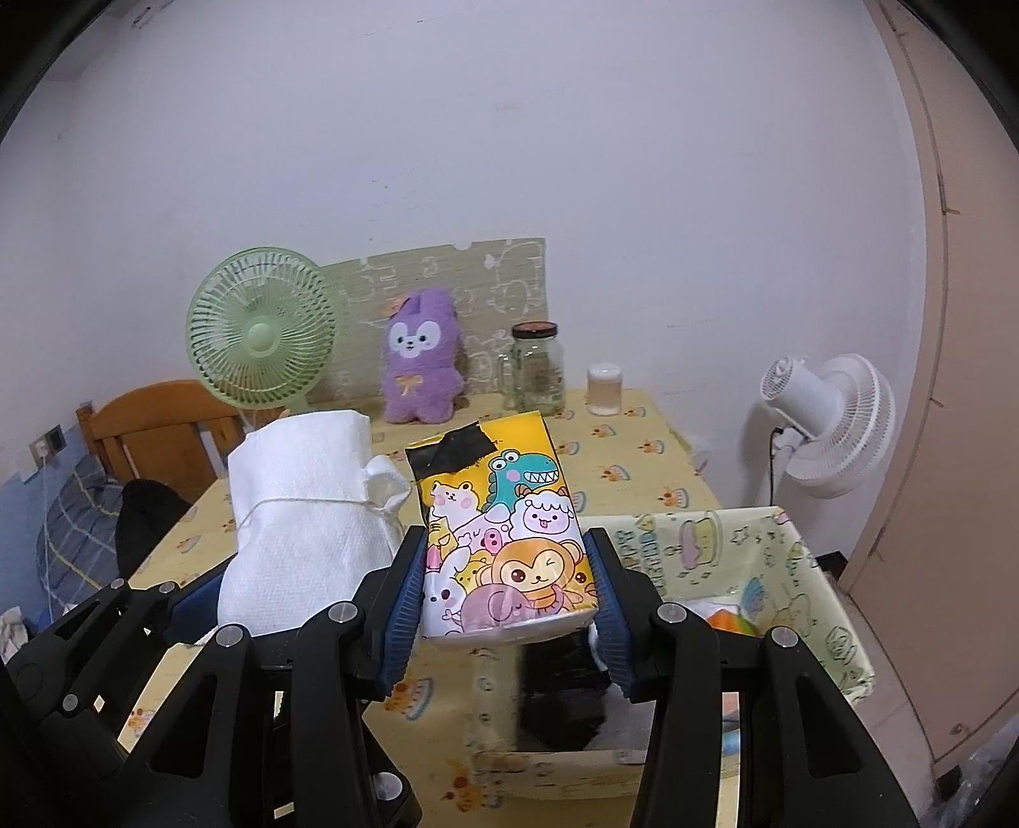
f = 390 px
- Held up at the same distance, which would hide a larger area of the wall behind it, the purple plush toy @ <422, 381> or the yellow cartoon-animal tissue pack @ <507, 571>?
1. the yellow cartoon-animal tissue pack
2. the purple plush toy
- 2.
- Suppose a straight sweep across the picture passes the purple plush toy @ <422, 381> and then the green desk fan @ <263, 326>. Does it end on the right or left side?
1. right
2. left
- 2.
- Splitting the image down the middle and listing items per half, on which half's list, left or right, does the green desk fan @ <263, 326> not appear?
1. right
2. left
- 1.
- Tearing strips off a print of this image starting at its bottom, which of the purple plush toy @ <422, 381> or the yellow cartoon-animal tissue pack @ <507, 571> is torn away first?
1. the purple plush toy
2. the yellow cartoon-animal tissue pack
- 2.
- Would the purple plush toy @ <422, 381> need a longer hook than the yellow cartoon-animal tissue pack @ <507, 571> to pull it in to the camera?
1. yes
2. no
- 1.
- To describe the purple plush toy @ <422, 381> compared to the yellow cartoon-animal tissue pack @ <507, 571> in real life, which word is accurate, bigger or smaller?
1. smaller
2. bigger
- 2.
